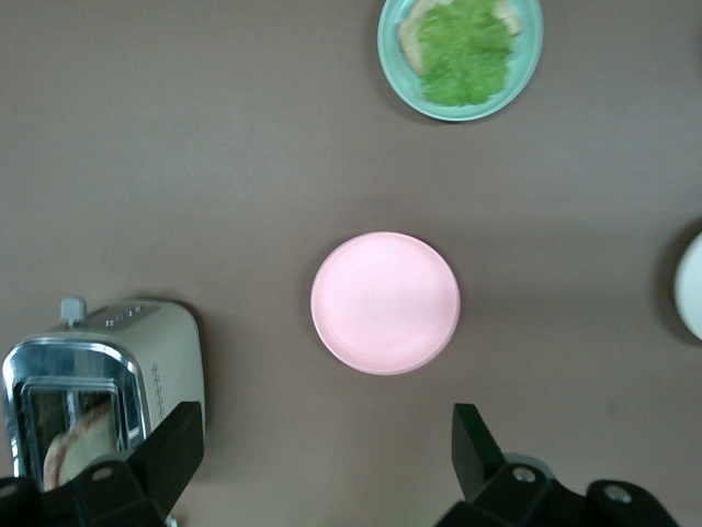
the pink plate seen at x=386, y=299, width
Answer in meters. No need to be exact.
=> The pink plate seen at x=386, y=299: about 0.20 m.
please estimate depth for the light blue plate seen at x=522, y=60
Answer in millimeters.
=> Around 524 mm.
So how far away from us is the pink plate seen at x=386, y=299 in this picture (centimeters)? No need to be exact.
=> 59 cm or so.
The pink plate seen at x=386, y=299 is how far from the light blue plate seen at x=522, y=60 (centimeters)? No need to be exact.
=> Just about 35 cm.
